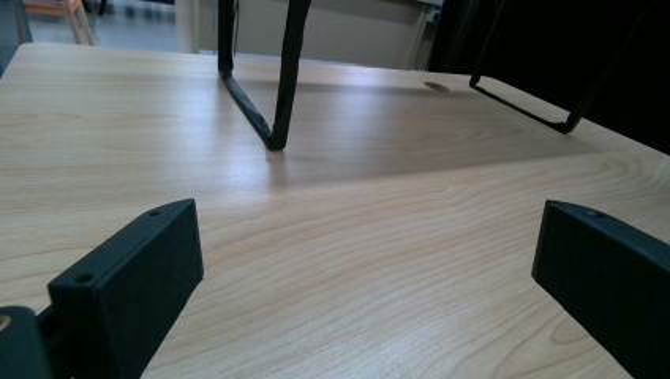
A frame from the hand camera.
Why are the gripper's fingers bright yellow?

They're not yellow; they're dark, nearly black.

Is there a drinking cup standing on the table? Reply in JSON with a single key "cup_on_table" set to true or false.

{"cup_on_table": false}

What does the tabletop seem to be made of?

The tabletop seems to be made of light wood or a wood-look laminate.

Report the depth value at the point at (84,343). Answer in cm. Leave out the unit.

5.7

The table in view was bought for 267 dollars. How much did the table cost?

The table cost 267 dollars.

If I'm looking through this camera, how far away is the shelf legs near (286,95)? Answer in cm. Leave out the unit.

26.3

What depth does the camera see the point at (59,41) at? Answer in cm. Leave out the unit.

201.9

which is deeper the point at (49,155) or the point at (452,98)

point at (452,98)

